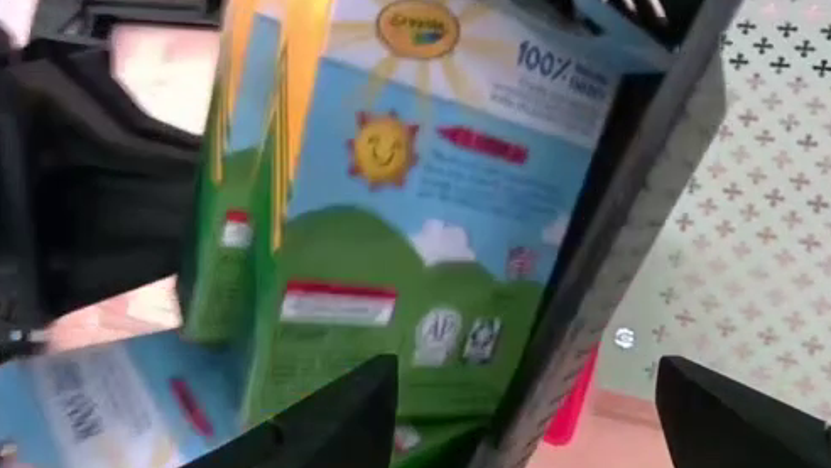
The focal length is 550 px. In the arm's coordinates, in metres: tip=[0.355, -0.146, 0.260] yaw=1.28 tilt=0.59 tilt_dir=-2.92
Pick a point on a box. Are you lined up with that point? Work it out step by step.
Box: at (384, 213)
Where the gripper would land: (541, 375)
Gap right in the picture ~ -0.025 m
Gap up in the picture ~ 0.031 m
Picture right, in the arm's axes = (cos(yaw), sin(yaw)) = (cos(1.28), sin(1.28)) = (0.287, 0.958)
Picture up, in the arm's axes = (-sin(yaw), cos(yaw)) = (-0.958, 0.287)
Move = gap right * picture right + gap up * picture up = -0.025 * (0.287, 0.958) + 0.031 * (-0.958, 0.287) = (-0.037, -0.015) m
Goal = tip + move = (0.355, -0.146) + (-0.037, -0.015) = (0.318, -0.161) m
Distance to move = sqrt((-0.037)**2 + (-0.015)**2) = 0.040 m
Lined up (within 0.02 m)? 0.040 >= 0.02, so no
